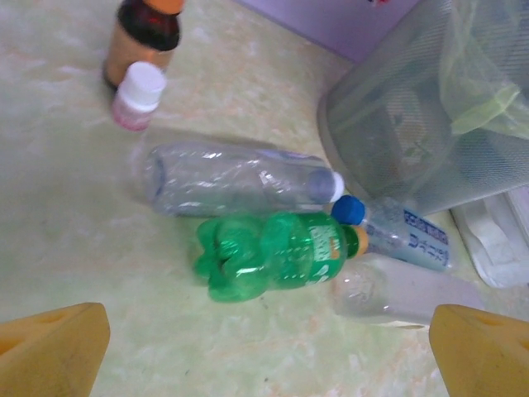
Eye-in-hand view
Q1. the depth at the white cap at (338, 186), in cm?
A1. Around 30.7 cm.

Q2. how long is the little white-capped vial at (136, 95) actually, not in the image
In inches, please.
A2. Around 2.1 in.

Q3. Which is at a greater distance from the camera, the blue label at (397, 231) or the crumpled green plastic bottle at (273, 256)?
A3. The blue label.

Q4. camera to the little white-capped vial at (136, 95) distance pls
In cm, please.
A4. Around 22.1 cm.

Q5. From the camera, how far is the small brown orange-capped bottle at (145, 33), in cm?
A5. Around 21.4 cm.

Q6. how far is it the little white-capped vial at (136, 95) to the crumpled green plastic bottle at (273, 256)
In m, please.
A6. Around 0.144 m.

